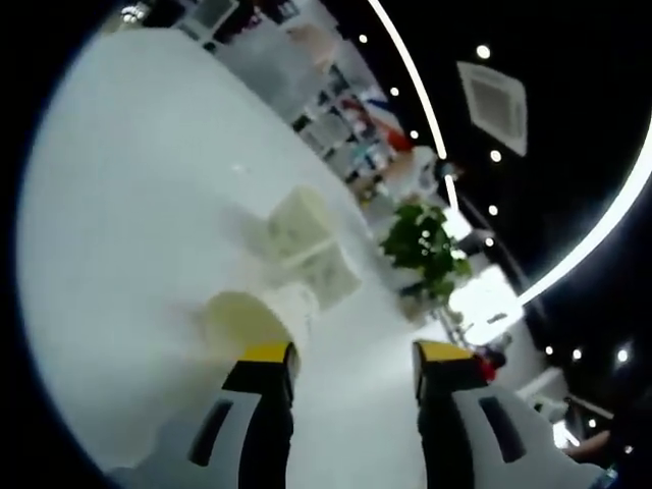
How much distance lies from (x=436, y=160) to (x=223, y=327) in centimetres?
157.6

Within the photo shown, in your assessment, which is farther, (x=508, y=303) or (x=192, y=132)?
(x=508, y=303)

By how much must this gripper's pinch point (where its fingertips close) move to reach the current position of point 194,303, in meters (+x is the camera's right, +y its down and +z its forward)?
(-0.117, -0.010, 0.008)

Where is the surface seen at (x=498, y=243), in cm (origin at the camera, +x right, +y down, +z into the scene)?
(366.5, -16.9, 444.1)

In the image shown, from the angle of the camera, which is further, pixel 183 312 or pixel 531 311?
pixel 531 311

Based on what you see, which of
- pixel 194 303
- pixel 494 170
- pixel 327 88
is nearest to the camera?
pixel 194 303

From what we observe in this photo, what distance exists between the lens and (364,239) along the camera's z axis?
31.29 inches

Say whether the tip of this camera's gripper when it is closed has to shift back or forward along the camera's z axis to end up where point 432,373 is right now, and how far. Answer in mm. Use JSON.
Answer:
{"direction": "back", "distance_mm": 52}

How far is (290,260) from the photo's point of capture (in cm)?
22.1

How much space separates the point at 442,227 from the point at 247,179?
0.584 m

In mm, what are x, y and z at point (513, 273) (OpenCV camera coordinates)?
(4222, 582, 4398)

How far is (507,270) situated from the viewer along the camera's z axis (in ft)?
14.788

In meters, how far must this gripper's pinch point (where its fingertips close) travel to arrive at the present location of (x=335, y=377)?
0.144

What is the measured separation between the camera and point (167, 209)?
5.64 inches

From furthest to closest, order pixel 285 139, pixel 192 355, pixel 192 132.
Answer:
pixel 285 139, pixel 192 132, pixel 192 355

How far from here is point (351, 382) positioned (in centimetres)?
24.5

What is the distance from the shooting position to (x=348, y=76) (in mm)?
3700

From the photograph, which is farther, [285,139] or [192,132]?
[285,139]

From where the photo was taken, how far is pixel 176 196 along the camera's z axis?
6.28 inches

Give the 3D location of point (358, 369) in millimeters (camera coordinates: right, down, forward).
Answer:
(12, 169, 278)

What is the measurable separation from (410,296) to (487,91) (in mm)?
2280

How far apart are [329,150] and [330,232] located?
8.892 ft

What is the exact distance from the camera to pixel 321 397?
18.7 centimetres

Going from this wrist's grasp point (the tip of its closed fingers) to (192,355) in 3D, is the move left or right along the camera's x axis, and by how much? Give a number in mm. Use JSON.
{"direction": "left", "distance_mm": 105}

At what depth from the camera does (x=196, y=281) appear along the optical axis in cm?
14.4

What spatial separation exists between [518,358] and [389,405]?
5.704m

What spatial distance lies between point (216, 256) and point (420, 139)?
21.960 ft
